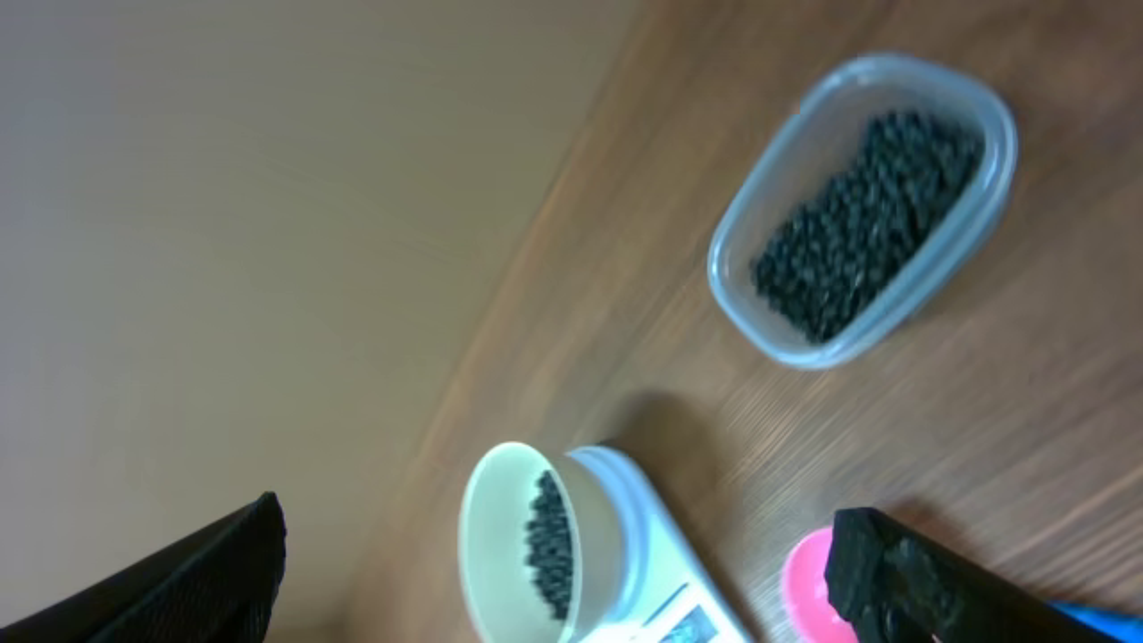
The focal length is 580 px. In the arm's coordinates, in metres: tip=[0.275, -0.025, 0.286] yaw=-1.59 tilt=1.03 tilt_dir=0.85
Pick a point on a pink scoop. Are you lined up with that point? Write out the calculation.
Pink scoop: at (808, 590)
Spot straight below the gripper: (1054, 458)
Gap right in the picture ≈ -0.117 m
Gap up in the picture ≈ -0.082 m
Picture right, in the arm's axes = (cos(yaw), sin(yaw)) = (cos(-1.59), sin(-1.59)) = (-0.019, -1.000)
Picture up, in the arm's axes = (-sin(yaw), cos(yaw)) = (1.000, -0.019)
Move = gap right × picture right + gap up × picture up = -0.117 × (-0.019, -1.000) + (-0.082) × (1.000, -0.019) = (-0.080, 0.119) m
New position = tip + move = (0.275, -0.025) + (-0.080, 0.119) = (0.195, 0.094) m
Distance to move = √((-0.080)² + 0.119²) = 0.143 m
Lined up (within 0.02 m)? 0.143 ≥ 0.02, so no
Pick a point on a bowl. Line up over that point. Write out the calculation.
Bowl: at (886, 81)
Spot straight below the gripper: (1054, 458)
Gap right in the picture ≈ -0.036 m
Gap up in the picture ≈ 0.191 m
Picture right, in the arm's axes = (cos(yaw), sin(yaw)) = (cos(-1.59), sin(-1.59)) = (-0.019, -1.000)
Picture up, in the arm's axes = (-sin(yaw), cos(yaw)) = (1.000, -0.019)
Move = gap right × picture right + gap up × picture up = -0.036 × (-0.019, -1.000) + 0.191 × (1.000, -0.019) = (0.192, 0.032) m
New position = tip + move = (0.275, -0.025) + (0.192, 0.032) = (0.467, 0.007) m
Distance to move = √(0.192² + 0.032²) = 0.195 m
Already lined up (within 0.02 m)? 0.195 ≥ 0.02, so no
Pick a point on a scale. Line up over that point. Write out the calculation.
Scale: at (668, 609)
Spot straight below the gripper: (1054, 458)
Gap right in the picture ≈ -0.230 m
Gap up in the picture ≈ -0.121 m
Picture right, in the arm's axes = (cos(yaw), sin(yaw)) = (cos(-1.59), sin(-1.59)) = (-0.019, -1.000)
Picture up, in the arm's axes = (-sin(yaw), cos(yaw)) = (1.000, -0.019)
Move = gap right × picture right + gap up × picture up = -0.230 × (-0.019, -1.000) + (-0.121) × (1.000, -0.019) = (-0.117, 0.232) m
New position = tip + move = (0.275, -0.025) + (-0.117, 0.232) = (0.158, 0.207) m
Distance to move = √((-0.117)² + 0.232²) = 0.260 m
Already lined up (within 0.02 m)? 0.260 ≥ 0.02, so no
